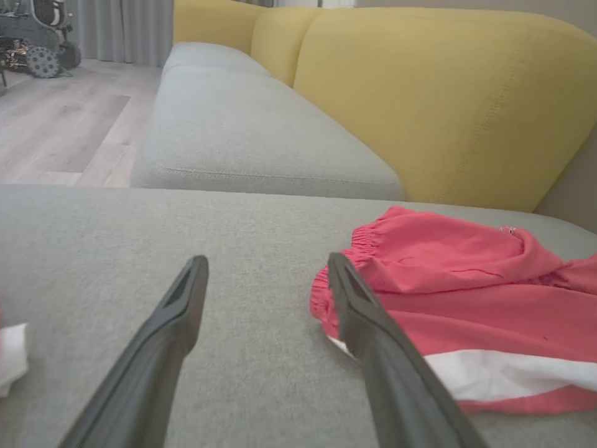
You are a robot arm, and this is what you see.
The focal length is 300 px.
In this picture, how far from the camera is point x=24, y=214? 26.6 centimetres
dist the yellow backrest seen at x=453, y=106 to the garment seen at x=477, y=299? 53.2 centimetres
More than 50 centimetres between the camera and the yellow backrest seen at x=453, y=106? Return a boolean. true
How far does the camera sit from point x=48, y=173? 98.4 centimetres
which is nearer, point x=322, y=432 or point x=324, y=355 point x=322, y=432
